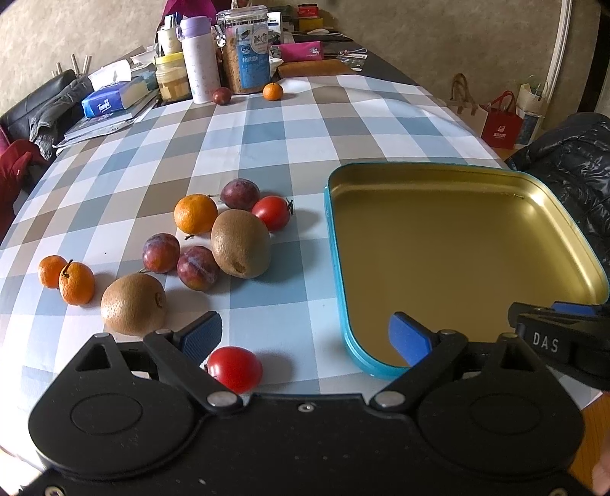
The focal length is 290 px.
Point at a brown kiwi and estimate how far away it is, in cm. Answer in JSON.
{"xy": [240, 238], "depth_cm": 21.2}
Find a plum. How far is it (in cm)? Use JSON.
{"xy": [162, 248], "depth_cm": 22.8}
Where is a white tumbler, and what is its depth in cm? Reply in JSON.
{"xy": [193, 31], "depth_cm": 39.0}
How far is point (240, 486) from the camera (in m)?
0.036
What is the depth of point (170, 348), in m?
0.080
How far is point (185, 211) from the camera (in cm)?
25.1
